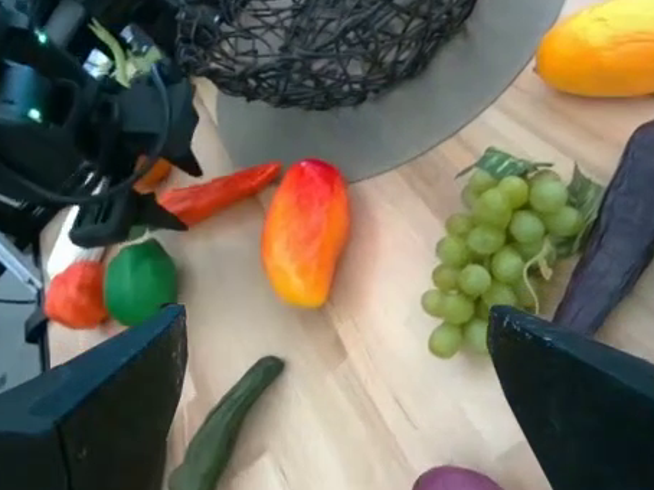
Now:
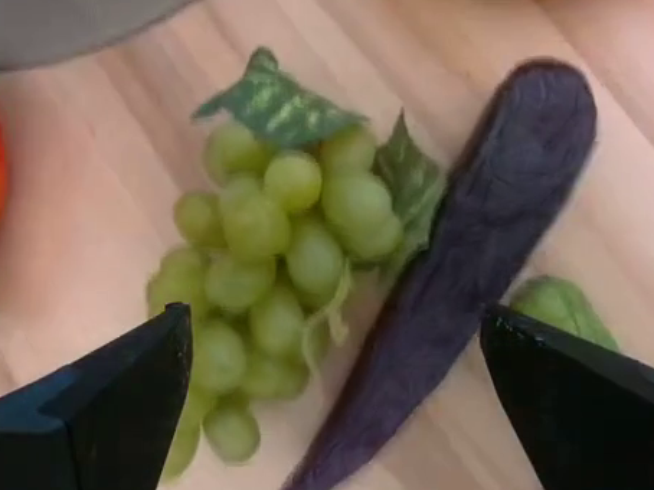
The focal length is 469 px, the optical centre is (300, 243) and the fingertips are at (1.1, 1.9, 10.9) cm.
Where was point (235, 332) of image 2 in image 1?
[483, 267]
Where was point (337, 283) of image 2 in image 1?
[543, 243]
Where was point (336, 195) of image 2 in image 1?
[536, 194]
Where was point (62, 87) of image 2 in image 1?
[379, 186]
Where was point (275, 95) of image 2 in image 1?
[500, 158]
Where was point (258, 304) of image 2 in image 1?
[496, 253]
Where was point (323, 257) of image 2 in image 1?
[532, 223]
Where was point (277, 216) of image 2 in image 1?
[506, 201]
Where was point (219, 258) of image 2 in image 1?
[473, 230]
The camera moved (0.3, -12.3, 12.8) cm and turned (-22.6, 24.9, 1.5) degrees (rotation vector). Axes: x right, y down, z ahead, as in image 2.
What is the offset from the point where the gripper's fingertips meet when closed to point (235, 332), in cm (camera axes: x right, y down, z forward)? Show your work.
Match in image 1: (483, 267)
Lens distortion: small
Without the rotation = (483, 267) rotated by (22.6, -24.9, -1.5) degrees = (270, 75)
Shift in y = 75 - 332 = -257 px
Pixels from centre = 75 - 243 = -168 px
Depth = (focal length * move down - pixels from centre * move ahead) / shift = (469 * (-12.3) - (-168) * 12.8) / (-257) = (-5768.7 - (-2150.4)) / (-257) = -3618.3 / (-257) = 14.1 cm
Right of the camera = (x - centre x) * depth / focal length = (235 - 300) * 14.1 / 469 = -2.0 cm
Down from the camera = (y - centre y) * depth / focal length = (332 - 243) * 14.1 / 469 = 2.7 cm
From the fingertips = (right, down, depth) - fingertips = (-2.0, 2.7, 14.1) - (1.1, 1.9, 10.9) = (-3.1, 0.8, 3.2) cm
Between the fingers? no
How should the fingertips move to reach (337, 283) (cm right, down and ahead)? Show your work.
Match in image 1: (543, 243)
Lens distortion: small
Without the rotation = (543, 243) rotated by (22.6, -24.9, -1.5) degrees = (325, 53)
Shift in y = 53 - 283 = -230 px
Pixels from centre = 53 - 243 = -190 px
Depth = (focal length * move down - pixels from centre * move ahead) / shift = (469 * (-12.3) - (-190) * 12.8) / (-230) = (-5768.7 - (-2432)) / (-230) = -3336.7 / (-230) = 14.5 cm
Right of the camera = (x - centre x) * depth / focal length = (337 - 300) * 14.5 / 469 = 1.1 cm
Down from the camera = (y - centre y) * depth / focal length = (283 - 243) * 14.5 / 469 = 1.2 cm
From the fingertips = (right, down, depth) - fingertips = (1.1, 1.2, 14.5) - (1.1, 1.9, 10.9) = (0.0, -0.7, 3.6) cm
Between the fingers? no
